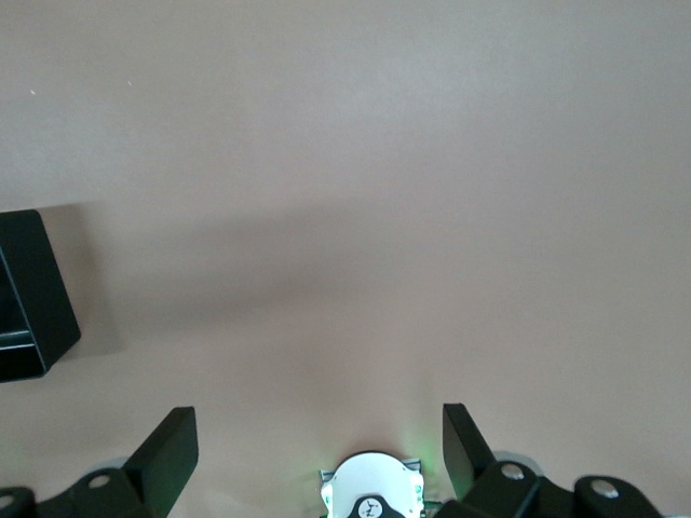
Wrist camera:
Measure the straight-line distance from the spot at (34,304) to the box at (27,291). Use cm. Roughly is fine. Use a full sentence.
The direct distance between the spot at (34,304) and the box at (27,291) works out to 2 cm.
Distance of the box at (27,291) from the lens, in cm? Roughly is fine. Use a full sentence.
From the lens, the box at (27,291) is about 57 cm away.
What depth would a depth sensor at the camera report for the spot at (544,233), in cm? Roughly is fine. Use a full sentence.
The spot at (544,233) appears at a camera distance of 63 cm.
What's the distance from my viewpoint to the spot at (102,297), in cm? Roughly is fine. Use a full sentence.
Measured from the camera, the spot at (102,297) is 66 cm away.
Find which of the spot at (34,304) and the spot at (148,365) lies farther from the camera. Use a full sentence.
Of the two, the spot at (34,304) and the spot at (148,365), the farther is the spot at (148,365).
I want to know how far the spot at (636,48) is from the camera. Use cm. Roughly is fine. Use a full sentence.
The spot at (636,48) sits 56 cm from the camera.
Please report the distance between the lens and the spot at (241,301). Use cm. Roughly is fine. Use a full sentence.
The spot at (241,301) lies at roughly 67 cm from the camera.
